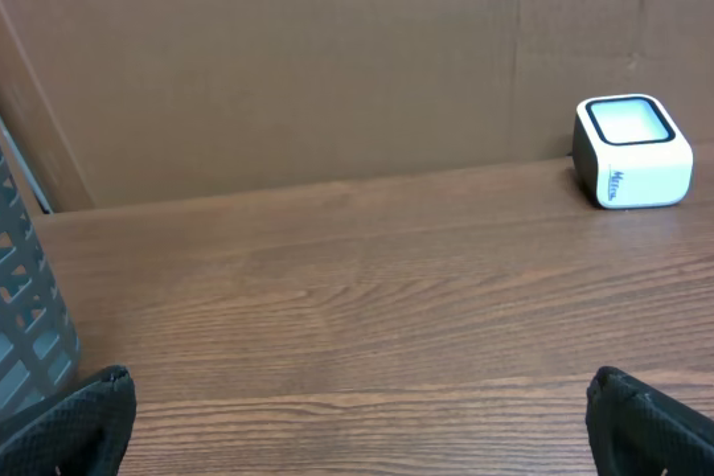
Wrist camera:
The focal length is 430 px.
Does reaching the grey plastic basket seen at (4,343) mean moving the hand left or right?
Left.

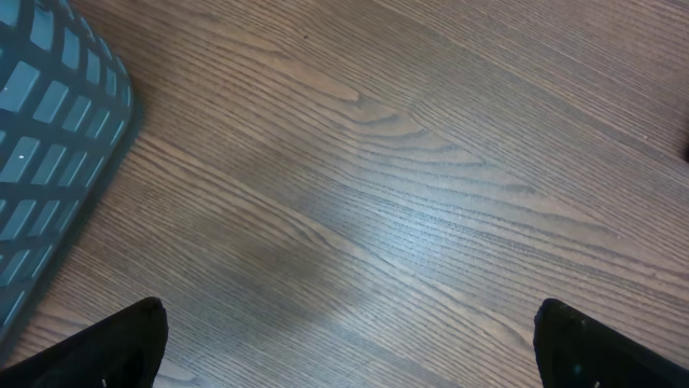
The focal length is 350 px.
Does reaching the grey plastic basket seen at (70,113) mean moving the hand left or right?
Left.

